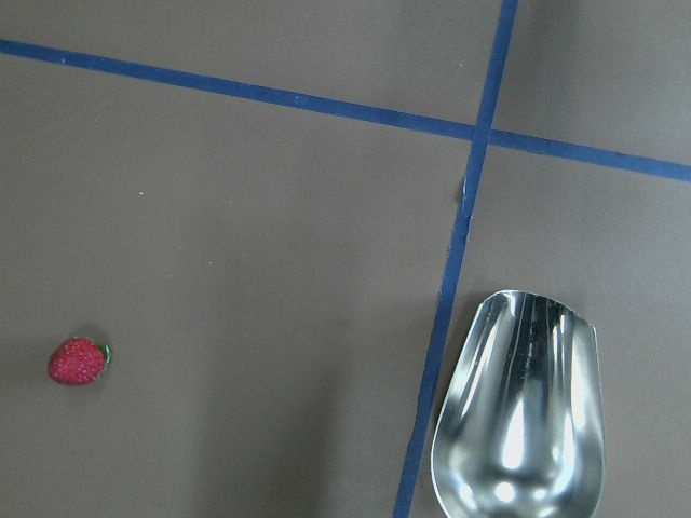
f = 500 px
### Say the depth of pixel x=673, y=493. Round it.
31 cm

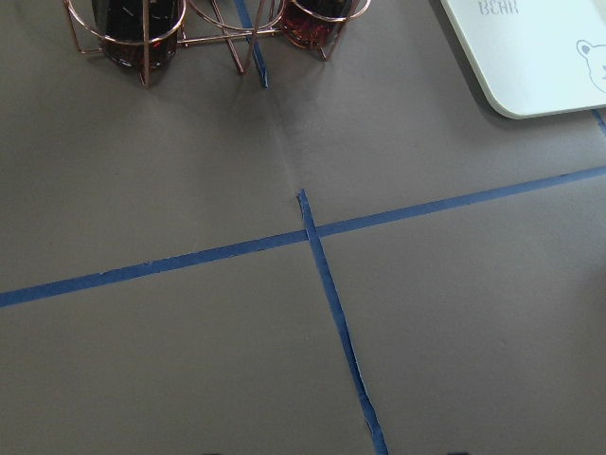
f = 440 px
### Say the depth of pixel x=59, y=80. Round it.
36 cm

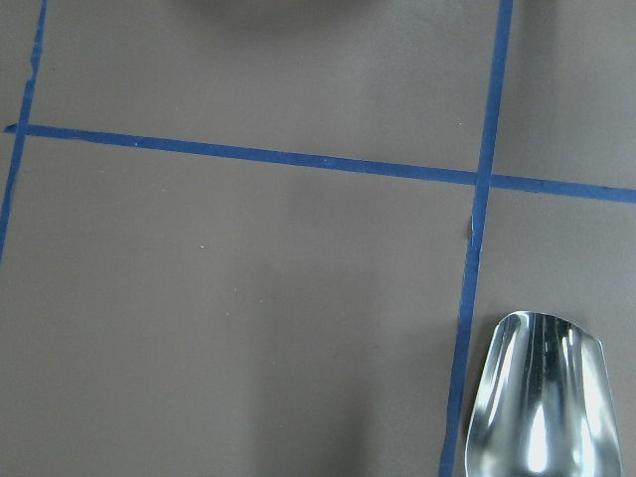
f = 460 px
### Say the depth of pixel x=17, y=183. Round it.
41 cm

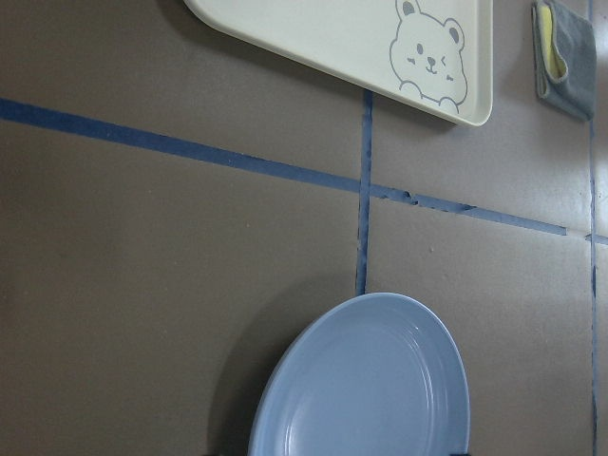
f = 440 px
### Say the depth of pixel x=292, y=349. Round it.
26 cm

